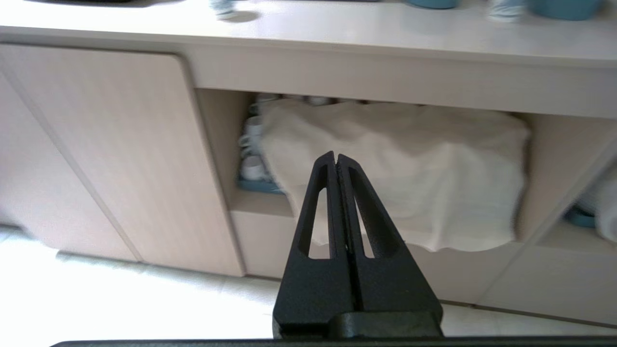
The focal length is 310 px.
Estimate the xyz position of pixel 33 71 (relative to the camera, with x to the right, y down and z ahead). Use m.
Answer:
(-0.567, -0.214, 0.646)

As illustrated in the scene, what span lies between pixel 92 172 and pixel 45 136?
131mm

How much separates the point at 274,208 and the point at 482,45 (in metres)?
0.621

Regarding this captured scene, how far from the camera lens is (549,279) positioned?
2.951ft

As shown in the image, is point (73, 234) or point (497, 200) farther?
point (73, 234)

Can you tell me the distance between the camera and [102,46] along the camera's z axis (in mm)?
591

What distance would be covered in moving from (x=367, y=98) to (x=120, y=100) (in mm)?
515

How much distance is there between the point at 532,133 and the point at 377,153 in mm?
408

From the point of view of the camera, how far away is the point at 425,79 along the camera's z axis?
54.8 centimetres

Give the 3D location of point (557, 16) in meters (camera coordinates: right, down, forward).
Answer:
(0.486, -0.311, 0.615)

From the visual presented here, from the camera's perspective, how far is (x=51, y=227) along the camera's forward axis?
3.605ft

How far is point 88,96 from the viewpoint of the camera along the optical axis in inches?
26.37

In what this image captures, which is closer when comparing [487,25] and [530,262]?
[487,25]

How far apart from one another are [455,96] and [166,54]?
533 millimetres

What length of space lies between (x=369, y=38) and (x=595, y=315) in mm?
1153

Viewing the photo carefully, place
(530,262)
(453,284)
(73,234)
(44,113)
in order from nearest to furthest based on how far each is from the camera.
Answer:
1. (44,113)
2. (530,262)
3. (453,284)
4. (73,234)

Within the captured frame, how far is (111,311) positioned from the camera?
3.585 feet

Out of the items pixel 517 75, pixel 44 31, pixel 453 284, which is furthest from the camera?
pixel 453 284

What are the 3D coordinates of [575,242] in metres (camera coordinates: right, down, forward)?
(0.699, 0.177, 0.821)

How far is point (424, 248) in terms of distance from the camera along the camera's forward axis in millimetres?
872

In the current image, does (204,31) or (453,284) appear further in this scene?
(453,284)

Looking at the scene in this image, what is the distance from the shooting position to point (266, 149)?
867 millimetres

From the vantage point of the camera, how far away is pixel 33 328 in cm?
106.2
